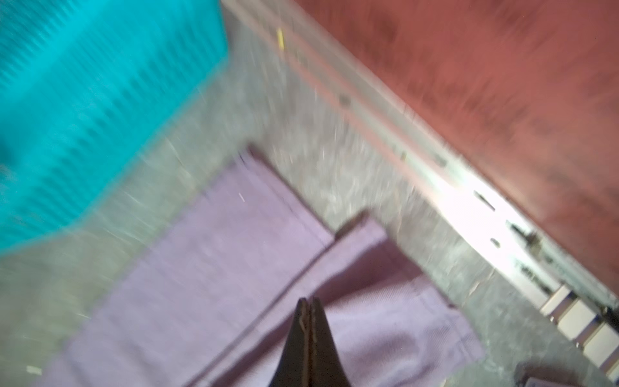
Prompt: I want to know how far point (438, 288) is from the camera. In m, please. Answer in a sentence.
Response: The distance between the lens and point (438, 288) is 0.217 metres.

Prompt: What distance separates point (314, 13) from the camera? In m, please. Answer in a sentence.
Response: Looking through the camera, point (314, 13) is about 0.286 metres away.

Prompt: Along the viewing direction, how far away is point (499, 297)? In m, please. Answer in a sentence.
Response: The depth of point (499, 297) is 0.211 metres.

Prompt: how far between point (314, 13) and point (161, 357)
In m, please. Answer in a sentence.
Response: Taking depth into account, point (314, 13) and point (161, 357) are 0.427 metres apart.

